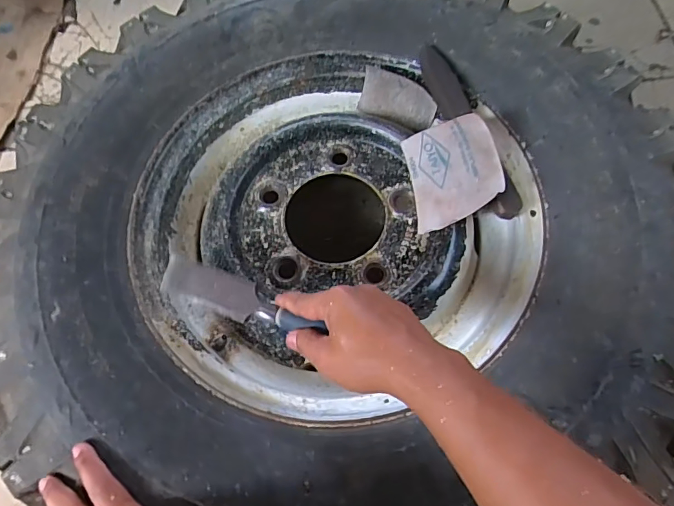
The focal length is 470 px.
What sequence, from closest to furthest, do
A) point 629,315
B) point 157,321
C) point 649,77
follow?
point 629,315
point 157,321
point 649,77

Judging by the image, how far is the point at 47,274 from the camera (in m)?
0.463

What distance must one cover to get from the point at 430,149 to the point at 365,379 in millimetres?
307

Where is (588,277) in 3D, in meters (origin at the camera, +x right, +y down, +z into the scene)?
(0.239, 0.023, 0.445)

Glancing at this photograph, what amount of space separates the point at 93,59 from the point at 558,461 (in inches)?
25.68

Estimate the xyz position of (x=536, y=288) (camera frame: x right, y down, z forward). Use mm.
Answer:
(197, 35, 464)

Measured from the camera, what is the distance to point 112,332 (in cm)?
44.7

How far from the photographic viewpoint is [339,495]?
1.240 ft

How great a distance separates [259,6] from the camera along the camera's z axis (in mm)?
606

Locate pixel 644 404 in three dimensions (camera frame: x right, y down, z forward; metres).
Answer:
(0.260, 0.128, 0.395)

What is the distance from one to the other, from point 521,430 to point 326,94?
0.490 m

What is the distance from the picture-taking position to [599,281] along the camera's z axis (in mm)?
440

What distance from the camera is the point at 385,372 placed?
1.024 feet

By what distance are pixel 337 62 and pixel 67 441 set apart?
0.511 metres

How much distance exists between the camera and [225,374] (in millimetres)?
456

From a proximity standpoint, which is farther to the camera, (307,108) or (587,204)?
(307,108)

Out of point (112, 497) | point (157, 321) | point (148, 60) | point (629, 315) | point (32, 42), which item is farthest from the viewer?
point (32, 42)

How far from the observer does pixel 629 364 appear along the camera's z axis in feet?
1.310

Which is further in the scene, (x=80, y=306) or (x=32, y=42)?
(x=32, y=42)

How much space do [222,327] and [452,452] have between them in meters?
0.307

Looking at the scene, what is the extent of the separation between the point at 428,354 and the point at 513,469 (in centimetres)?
8.4

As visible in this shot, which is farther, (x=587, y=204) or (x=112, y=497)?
(x=587, y=204)

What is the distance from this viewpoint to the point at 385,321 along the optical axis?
13.07 inches
